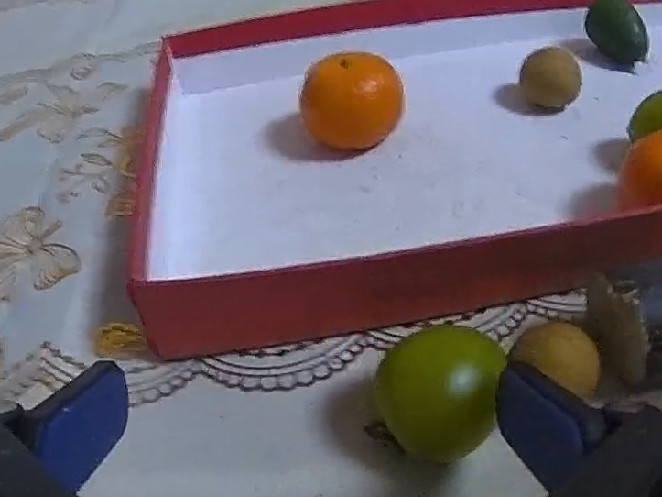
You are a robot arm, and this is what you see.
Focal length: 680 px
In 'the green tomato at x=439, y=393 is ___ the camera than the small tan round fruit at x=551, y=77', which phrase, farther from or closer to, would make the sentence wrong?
farther from
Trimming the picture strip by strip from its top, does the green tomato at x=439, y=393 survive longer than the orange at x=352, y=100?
yes
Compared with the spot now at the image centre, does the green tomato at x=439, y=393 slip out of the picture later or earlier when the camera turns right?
later
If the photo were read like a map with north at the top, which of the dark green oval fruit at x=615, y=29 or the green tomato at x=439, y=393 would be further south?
the green tomato
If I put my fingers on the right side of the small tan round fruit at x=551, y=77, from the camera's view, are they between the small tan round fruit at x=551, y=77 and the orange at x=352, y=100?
no
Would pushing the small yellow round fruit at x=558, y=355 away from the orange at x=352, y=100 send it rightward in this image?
yes
